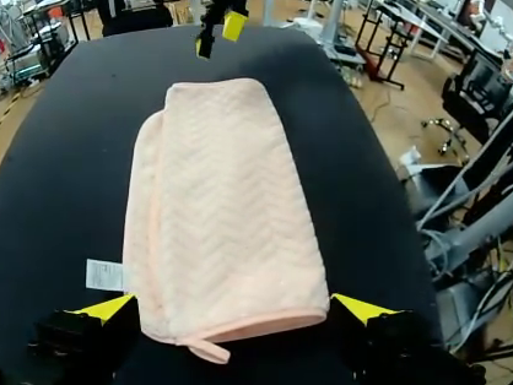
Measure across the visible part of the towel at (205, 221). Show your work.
Actual span ≈ 20.4 cm
Endpoints: (125, 246), (302, 192)
Apparent span = √((302 - 125)² + (246 - 192)²) = 185 px
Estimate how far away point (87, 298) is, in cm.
23.7
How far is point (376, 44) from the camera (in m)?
2.233
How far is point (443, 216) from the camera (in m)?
0.787
